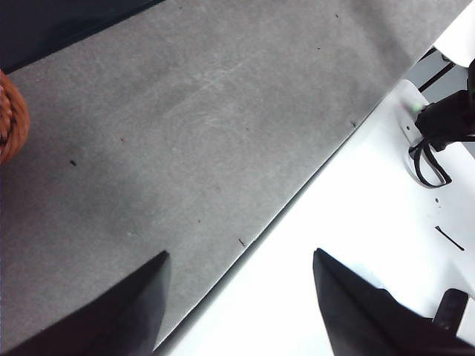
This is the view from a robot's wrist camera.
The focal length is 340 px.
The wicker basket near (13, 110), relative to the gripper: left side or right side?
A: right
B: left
B
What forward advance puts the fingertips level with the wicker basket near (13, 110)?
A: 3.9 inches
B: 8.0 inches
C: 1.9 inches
A
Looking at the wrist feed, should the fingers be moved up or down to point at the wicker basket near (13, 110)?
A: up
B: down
A
